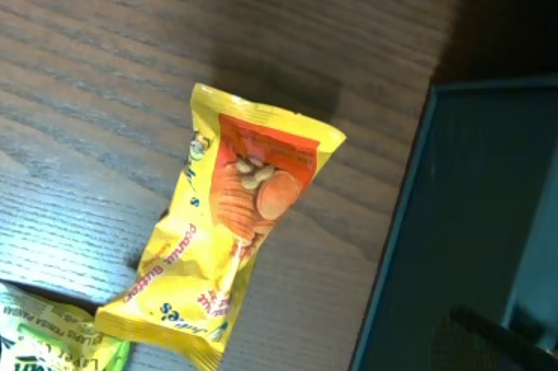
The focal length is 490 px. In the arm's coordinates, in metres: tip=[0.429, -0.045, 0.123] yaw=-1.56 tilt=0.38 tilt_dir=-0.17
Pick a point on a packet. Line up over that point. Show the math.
Packet: pixel (260, 153)
Going straight down, the gripper lands at: (191, 216)
Gap right in the picture ≈ 0.026 m
Gap up in the picture ≈ 0.027 m
Picture right, in the arm's axes = (cos(yaw), sin(yaw)) = (cos(-1.56), sin(-1.56)) = (0.011, -1.000)
Picture up, in the arm's axes = (-sin(yaw), cos(yaw)) = (1.000, 0.011)
Move = gap right · picture right + gap up · picture up = 0.026 · (0.011, -1.000) + 0.027 · (1.000, 0.011) = (0.027, -0.026) m
New position = tip + move = (0.429, -0.045) + (0.027, -0.026) = (0.456, -0.071) m
Distance to move = √(0.027² + (-0.026)²) = 0.037 m
Already lined up (within 0.02 m)? 0.037 ≥ 0.02, so no
